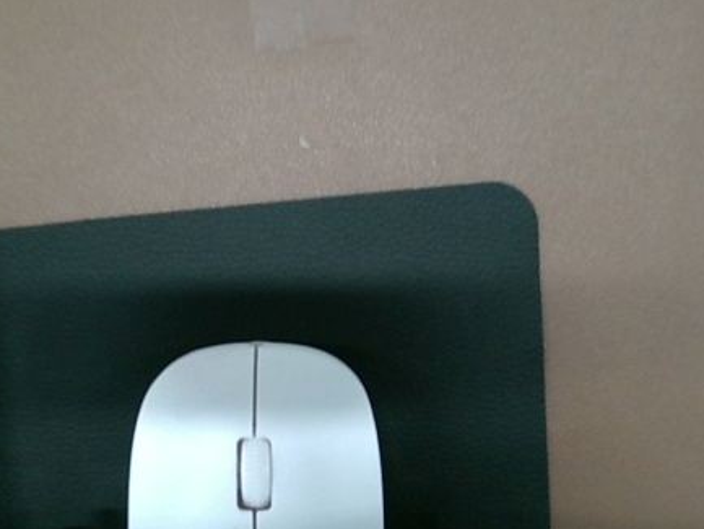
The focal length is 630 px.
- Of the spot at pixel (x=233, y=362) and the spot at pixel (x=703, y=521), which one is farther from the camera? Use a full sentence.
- Checking the spot at pixel (x=703, y=521) against the spot at pixel (x=233, y=362), the farther from the camera turns out to be the spot at pixel (x=703, y=521).
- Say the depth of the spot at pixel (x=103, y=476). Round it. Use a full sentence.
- The depth at the spot at pixel (x=103, y=476) is 6 in.
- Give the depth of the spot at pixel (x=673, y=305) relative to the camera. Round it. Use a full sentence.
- The depth of the spot at pixel (x=673, y=305) is 6 in.
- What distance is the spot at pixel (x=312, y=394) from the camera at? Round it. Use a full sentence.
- The distance from the camera to the spot at pixel (x=312, y=394) is 5 in.
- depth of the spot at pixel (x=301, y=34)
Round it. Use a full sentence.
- The depth of the spot at pixel (x=301, y=34) is 6 in.
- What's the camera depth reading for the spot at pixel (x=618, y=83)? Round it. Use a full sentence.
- The depth of the spot at pixel (x=618, y=83) is 6 in.
